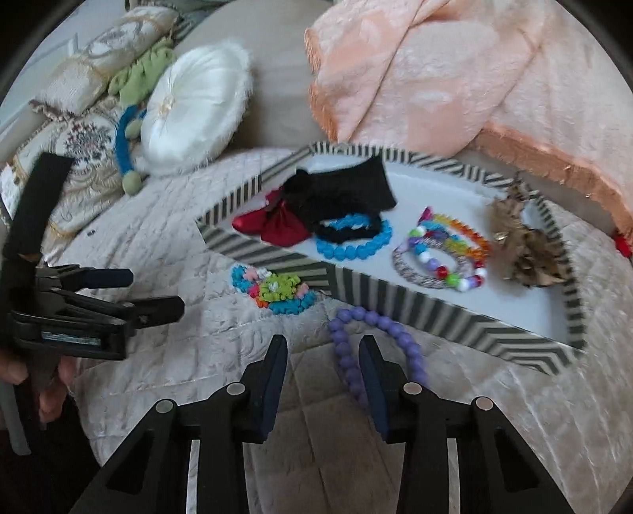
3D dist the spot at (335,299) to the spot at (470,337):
0.095 m.
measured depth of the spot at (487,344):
0.117 m.
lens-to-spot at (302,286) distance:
0.168 m.
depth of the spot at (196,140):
0.399 m.
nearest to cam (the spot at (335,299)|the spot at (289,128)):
The spot at (335,299).
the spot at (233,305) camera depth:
0.179 m.
